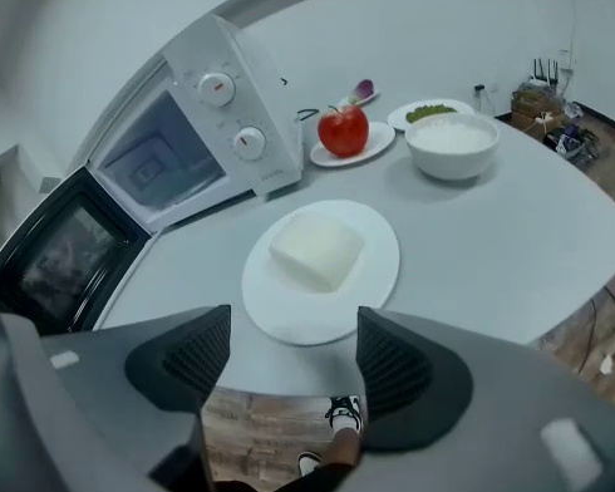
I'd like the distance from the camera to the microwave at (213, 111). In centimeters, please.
18.2

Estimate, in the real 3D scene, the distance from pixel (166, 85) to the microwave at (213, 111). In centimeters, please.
9.8

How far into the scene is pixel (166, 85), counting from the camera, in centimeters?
16.5

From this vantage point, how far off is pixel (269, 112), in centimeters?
19.2

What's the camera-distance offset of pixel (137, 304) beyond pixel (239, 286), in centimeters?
5.6

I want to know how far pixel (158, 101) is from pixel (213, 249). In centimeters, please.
25.1

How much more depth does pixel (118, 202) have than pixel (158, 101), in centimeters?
12.6

